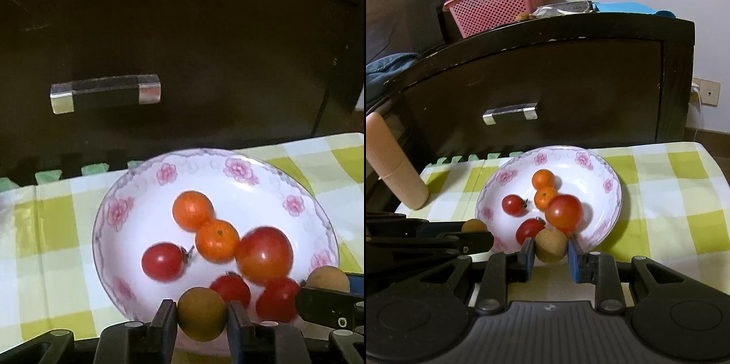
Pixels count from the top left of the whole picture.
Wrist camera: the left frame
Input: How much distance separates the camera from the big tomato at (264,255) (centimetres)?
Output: ~22.5 cm
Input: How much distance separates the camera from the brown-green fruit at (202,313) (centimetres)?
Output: ~14.2 cm
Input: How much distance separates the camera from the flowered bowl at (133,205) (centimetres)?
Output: ~26.5 cm
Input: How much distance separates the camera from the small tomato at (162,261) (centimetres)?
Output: ~22.9 cm
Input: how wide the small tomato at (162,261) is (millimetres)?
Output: ~31 mm
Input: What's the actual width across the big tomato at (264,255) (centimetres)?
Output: ~4.0 cm
